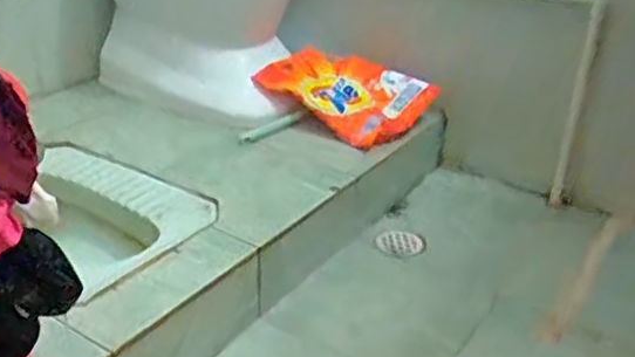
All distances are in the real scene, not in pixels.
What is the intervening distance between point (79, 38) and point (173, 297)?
742 millimetres

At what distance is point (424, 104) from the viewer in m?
1.324

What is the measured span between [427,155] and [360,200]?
0.182 m

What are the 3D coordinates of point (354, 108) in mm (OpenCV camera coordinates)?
(72, -138, 1358)

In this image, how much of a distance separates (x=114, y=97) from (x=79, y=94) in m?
0.073

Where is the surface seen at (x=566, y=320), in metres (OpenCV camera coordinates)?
(0.386, 0.220, 1.082)

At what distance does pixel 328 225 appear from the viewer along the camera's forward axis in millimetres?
1187

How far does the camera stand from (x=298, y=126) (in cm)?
131.9

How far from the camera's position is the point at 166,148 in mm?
1409

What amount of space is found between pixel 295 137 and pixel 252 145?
88 mm

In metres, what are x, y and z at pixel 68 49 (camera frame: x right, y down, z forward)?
(-0.519, -0.269, 1.433)

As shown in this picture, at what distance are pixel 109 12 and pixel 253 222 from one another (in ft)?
1.974

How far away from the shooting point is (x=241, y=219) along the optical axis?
4.560ft

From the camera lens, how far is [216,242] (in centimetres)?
103.3

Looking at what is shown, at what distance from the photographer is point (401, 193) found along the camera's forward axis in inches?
51.69

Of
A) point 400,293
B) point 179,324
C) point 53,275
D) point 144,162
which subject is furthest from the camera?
point 144,162

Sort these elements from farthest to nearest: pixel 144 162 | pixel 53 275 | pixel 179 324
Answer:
pixel 144 162, pixel 179 324, pixel 53 275

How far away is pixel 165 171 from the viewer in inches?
56.16

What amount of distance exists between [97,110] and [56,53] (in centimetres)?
14.2

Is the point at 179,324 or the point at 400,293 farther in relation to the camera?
the point at 400,293

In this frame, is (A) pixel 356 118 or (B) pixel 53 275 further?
(A) pixel 356 118

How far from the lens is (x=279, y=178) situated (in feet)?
4.281

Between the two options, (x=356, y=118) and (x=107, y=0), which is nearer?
(x=356, y=118)
